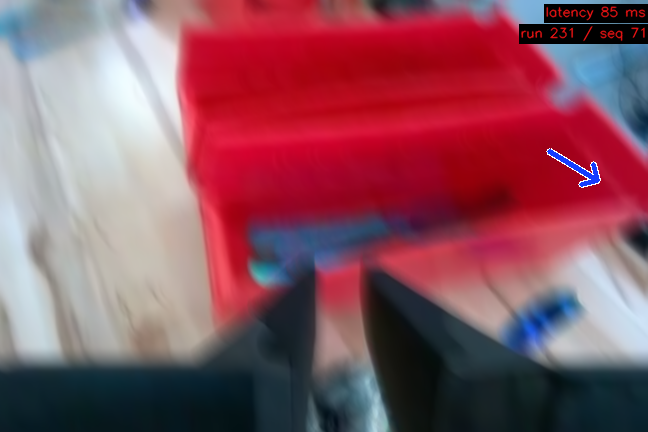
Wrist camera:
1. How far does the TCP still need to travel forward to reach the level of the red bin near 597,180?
183 mm
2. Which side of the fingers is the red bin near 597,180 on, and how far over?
right: 205 mm
